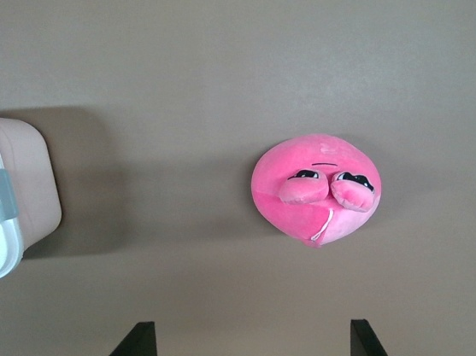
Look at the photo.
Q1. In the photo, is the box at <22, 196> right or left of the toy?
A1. left

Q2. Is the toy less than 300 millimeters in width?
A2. Yes.

